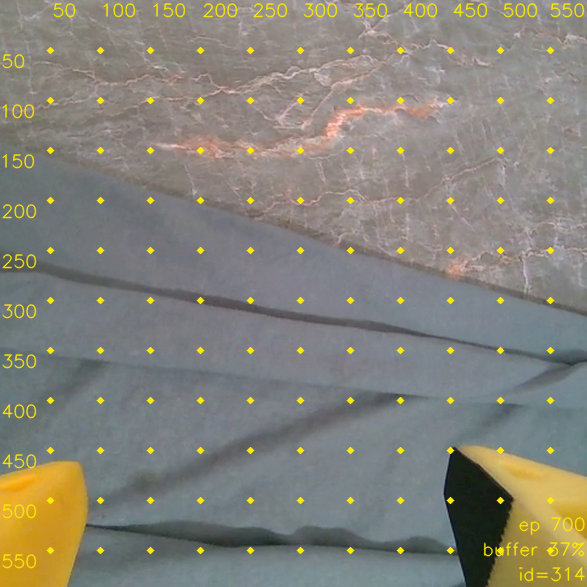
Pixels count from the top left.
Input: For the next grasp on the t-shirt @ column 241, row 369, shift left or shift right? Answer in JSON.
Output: {"value": "left"}
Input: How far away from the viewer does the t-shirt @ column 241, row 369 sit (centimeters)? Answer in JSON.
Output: {"value_cm": 23.5}
